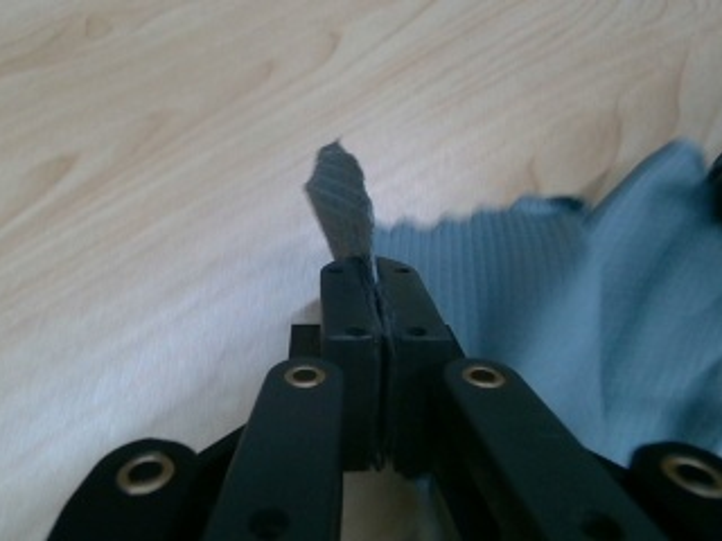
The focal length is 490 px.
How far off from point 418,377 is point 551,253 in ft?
0.256

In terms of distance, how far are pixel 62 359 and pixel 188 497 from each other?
0.097 meters

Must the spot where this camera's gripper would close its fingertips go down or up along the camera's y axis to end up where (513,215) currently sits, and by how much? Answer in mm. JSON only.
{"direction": "up", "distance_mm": 26}

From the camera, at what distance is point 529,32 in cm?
22.5

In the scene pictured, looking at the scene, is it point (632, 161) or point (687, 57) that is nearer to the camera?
point (632, 161)

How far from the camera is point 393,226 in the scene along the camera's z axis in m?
0.165

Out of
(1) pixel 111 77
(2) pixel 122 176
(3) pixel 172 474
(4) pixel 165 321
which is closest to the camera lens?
(3) pixel 172 474

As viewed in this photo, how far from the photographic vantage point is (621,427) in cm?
12.4

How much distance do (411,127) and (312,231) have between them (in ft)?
0.200

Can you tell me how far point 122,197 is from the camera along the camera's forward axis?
0.511 feet

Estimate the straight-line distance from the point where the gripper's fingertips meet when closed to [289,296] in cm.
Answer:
4.0

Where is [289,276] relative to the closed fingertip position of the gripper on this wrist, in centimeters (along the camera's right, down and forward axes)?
(-2.1, -0.6, 3.7)

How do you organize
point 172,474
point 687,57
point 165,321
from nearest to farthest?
point 172,474, point 165,321, point 687,57

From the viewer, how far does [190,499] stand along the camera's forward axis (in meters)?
0.056

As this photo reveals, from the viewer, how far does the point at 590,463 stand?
0.057m

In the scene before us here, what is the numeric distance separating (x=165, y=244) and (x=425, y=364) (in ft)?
0.335

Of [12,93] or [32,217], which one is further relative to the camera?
[12,93]

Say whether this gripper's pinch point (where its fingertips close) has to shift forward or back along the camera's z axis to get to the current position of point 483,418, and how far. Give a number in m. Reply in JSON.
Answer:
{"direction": "back", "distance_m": 0.049}

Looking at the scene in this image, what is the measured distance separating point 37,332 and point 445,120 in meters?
0.157

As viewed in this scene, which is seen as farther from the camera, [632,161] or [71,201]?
[632,161]

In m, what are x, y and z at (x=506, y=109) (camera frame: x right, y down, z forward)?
(0.057, -0.064, 0.199)

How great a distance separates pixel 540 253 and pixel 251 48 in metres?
0.139

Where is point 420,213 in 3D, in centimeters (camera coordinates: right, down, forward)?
(2.0, -2.0, 16.9)

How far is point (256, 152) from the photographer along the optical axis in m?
0.172

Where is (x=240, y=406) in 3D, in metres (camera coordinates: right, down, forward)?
(-0.033, 0.037, 0.130)

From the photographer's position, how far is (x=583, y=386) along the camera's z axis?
12.2 cm

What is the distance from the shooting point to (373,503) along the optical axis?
0.123 meters
